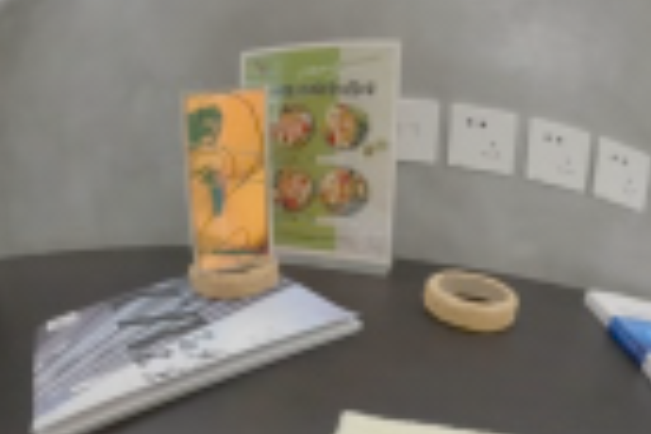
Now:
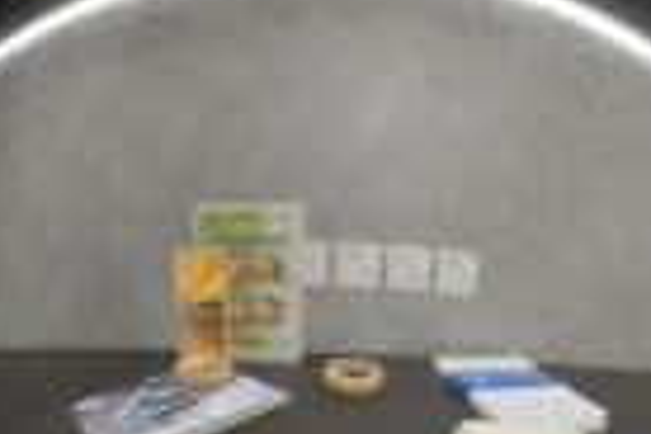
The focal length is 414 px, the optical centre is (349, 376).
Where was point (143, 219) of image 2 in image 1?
[177, 80]
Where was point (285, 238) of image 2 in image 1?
[372, 86]
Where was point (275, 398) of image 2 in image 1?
[335, 325]
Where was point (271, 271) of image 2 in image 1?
[349, 132]
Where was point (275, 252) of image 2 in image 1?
[357, 106]
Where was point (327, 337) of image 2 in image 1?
[432, 238]
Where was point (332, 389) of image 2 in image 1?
[436, 316]
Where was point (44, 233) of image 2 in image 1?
[64, 116]
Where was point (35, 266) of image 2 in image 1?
[54, 155]
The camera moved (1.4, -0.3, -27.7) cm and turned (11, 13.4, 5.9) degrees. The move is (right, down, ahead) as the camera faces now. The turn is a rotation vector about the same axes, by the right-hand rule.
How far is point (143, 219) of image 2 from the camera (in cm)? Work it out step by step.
Match in image 1: (177, 80)
Lens distortion: too large to triangulate
Estimated depth: about 73.9 cm
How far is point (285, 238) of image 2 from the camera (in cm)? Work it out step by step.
Match in image 1: (372, 86)
Lens distortion: too large to triangulate
Estimated depth: about 72.5 cm
